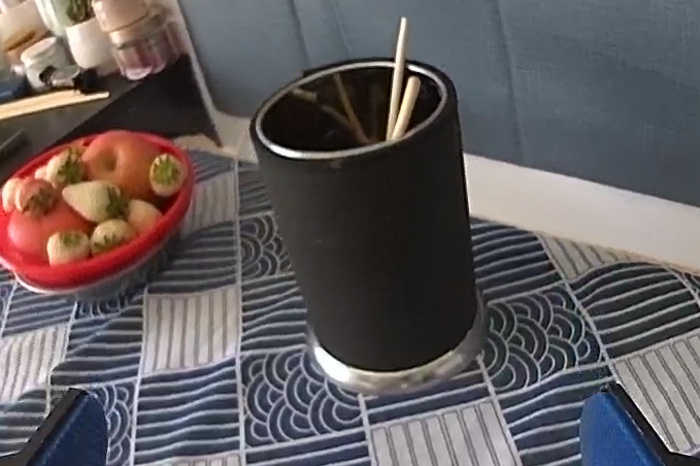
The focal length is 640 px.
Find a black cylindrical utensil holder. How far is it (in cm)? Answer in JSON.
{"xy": [374, 228], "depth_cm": 30.0}
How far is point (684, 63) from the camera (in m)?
0.352
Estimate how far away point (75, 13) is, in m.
0.680
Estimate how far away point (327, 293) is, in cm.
33.7
